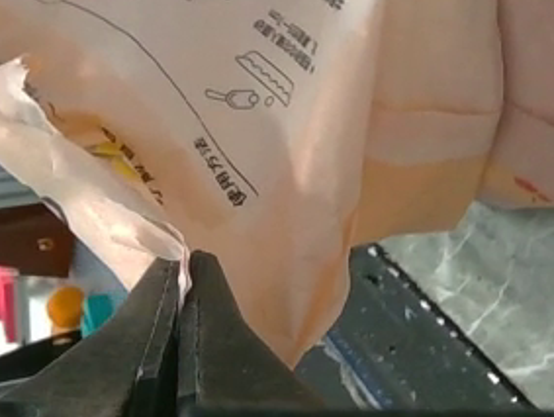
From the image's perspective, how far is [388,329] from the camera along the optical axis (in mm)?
337

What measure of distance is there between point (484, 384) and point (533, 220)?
6.8 centimetres

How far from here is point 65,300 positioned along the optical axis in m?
0.89

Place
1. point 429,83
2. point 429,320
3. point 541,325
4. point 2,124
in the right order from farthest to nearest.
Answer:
point 429,320, point 541,325, point 429,83, point 2,124

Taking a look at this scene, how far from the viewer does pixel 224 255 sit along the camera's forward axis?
0.484 feet

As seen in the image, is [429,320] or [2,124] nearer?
[2,124]

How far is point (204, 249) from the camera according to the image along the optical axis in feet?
0.46

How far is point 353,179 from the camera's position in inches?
6.37

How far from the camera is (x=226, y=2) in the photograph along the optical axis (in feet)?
0.58

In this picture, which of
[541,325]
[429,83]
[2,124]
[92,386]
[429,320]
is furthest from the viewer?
[429,320]

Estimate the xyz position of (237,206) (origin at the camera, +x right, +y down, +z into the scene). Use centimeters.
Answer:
(-0.8, 0.0, 15.3)

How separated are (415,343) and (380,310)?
0.087ft

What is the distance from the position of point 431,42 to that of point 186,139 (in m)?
0.06

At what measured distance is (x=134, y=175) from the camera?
152 millimetres

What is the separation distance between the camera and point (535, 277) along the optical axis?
257 mm

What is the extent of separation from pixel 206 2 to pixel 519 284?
149 millimetres

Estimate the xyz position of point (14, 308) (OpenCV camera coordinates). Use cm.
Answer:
(-50.4, 19.2, 145.0)

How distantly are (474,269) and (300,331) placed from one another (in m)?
0.15

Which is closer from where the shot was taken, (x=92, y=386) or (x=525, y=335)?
(x=92, y=386)

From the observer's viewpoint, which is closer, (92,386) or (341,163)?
(92,386)

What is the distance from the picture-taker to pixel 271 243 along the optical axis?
152mm

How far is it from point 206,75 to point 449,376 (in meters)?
0.18

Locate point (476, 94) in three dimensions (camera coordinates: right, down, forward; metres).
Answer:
(0.046, -0.027, 0.183)
